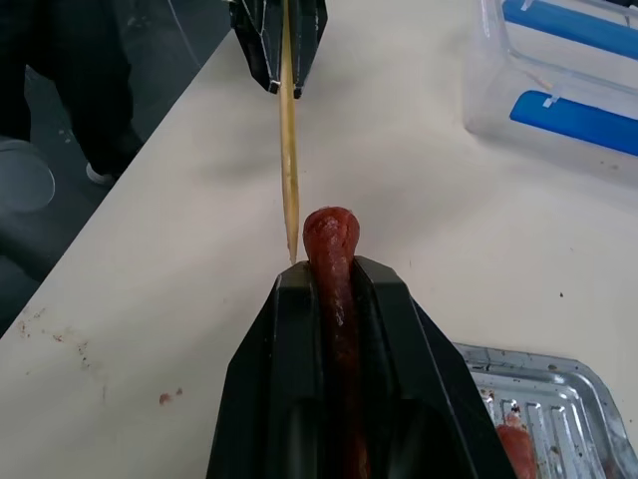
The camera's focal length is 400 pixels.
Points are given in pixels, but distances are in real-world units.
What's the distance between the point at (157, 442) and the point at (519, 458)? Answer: roughly 14.2 centimeters
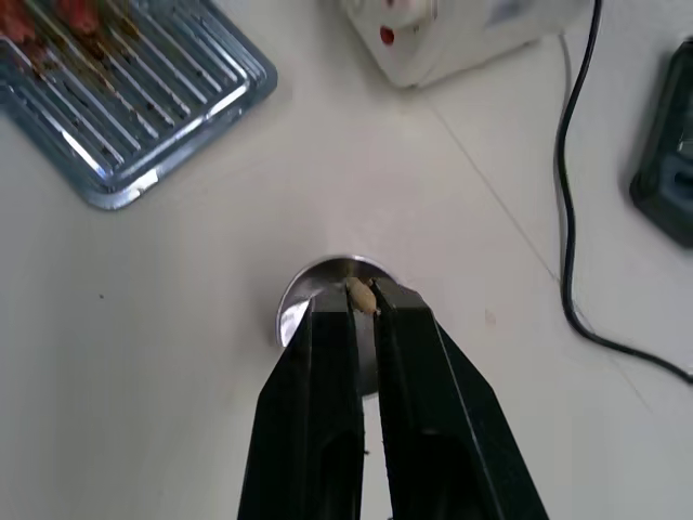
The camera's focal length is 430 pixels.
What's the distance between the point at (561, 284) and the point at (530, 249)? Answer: roughly 3.6 centimeters
